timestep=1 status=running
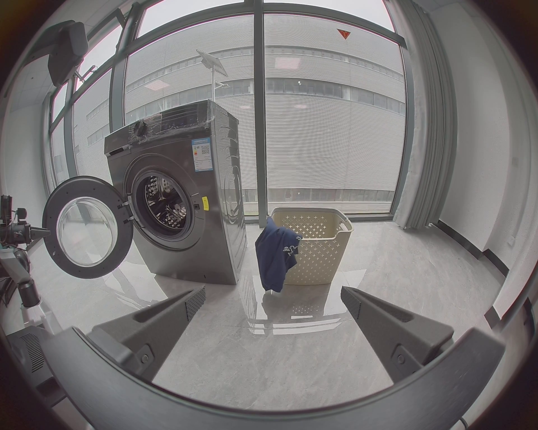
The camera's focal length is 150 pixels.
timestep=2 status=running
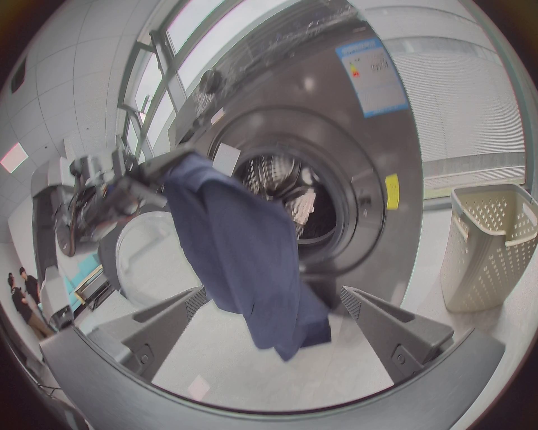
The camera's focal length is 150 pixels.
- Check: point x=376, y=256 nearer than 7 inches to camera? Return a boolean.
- false
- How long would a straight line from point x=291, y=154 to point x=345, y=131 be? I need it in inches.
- 3.9 inches
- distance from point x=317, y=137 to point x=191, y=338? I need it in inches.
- 37.8 inches
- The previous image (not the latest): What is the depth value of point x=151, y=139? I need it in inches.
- 15.7 inches
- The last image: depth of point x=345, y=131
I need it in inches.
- 7.0 inches
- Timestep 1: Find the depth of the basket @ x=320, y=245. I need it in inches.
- 23.5 inches
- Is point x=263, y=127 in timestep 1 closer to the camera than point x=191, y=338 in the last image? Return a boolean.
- false
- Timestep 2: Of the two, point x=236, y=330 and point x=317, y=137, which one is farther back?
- point x=236, y=330
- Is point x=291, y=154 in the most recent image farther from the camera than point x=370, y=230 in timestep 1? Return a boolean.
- false
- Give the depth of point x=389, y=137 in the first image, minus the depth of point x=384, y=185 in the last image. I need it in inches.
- 34.0 inches
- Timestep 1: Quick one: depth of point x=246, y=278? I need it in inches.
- 30.4 inches
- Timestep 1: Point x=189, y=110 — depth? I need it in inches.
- 14.5 inches
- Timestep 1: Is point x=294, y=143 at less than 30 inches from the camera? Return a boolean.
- false
